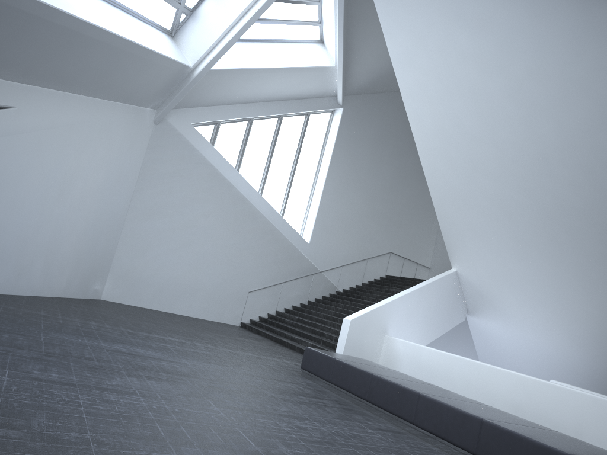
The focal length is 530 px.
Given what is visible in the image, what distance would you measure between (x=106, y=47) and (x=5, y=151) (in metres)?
2.98

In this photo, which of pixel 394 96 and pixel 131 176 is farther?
pixel 394 96

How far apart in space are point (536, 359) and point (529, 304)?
2.64 meters

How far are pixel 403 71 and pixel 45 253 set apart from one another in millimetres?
9789

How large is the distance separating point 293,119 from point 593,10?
13.8 meters

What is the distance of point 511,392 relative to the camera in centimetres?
1045

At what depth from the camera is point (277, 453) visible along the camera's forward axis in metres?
4.79

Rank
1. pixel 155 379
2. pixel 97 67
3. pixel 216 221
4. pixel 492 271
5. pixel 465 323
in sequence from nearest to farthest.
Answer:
1. pixel 155 379
2. pixel 97 67
3. pixel 492 271
4. pixel 216 221
5. pixel 465 323

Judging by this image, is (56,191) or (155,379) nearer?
(155,379)

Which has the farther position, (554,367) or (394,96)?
(394,96)

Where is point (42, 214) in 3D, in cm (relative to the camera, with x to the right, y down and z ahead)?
(-581, -30, 1170)

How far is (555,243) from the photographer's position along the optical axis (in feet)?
40.0

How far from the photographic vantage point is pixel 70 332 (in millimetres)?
8422

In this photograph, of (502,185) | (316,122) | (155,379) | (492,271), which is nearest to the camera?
(155,379)

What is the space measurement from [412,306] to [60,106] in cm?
1070

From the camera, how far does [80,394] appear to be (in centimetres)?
506

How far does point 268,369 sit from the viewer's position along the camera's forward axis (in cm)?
992

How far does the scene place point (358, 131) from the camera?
2257 centimetres

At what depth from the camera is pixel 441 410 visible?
6878mm

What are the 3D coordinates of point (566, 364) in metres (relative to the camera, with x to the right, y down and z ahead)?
(7.52, 3.93, 15.04)

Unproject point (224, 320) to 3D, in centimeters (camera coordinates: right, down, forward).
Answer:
(-279, 329, 1855)

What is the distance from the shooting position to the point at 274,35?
17.3 metres

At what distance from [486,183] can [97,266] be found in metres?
10.8
